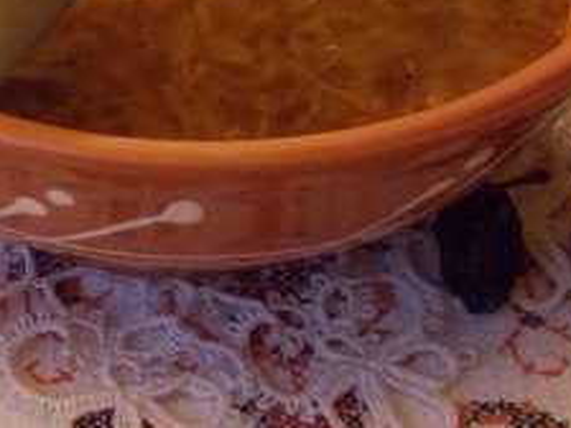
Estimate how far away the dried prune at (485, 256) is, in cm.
56.6
